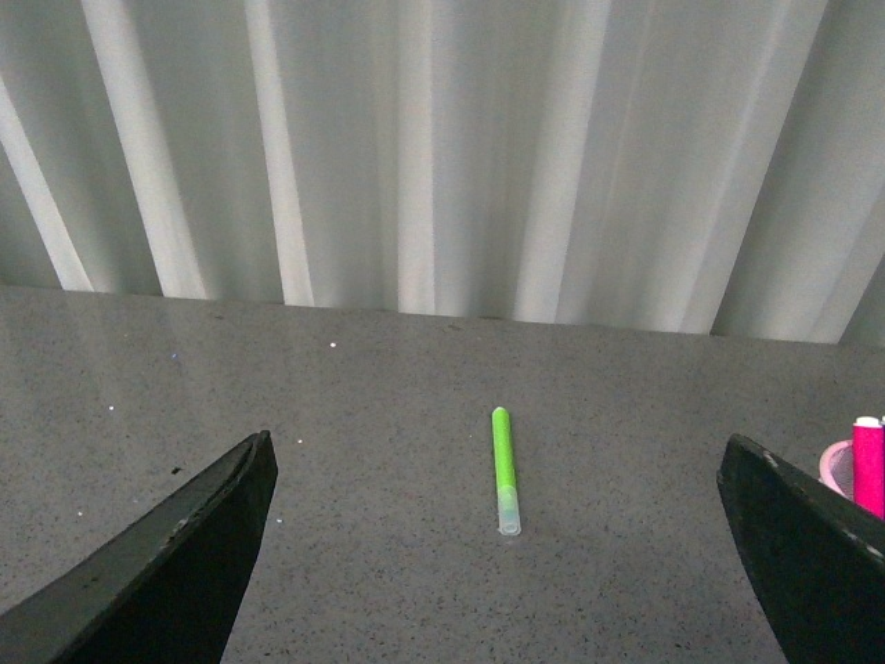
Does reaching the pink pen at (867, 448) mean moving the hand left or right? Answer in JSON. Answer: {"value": "right"}
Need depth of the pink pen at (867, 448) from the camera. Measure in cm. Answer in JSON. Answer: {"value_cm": 34.9}
